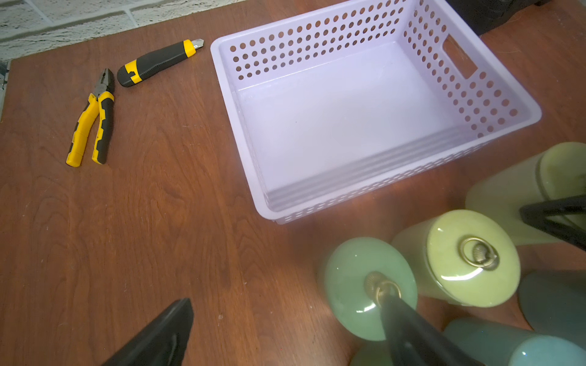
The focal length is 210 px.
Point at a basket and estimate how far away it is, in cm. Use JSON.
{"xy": [367, 90], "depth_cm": 34.8}
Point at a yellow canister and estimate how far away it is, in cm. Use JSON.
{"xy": [458, 250], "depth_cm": 17.8}
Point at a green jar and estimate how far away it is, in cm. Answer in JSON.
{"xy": [513, 184], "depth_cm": 21.5}
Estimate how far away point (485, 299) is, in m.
0.170
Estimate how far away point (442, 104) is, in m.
0.334
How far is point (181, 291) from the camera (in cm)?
26.0
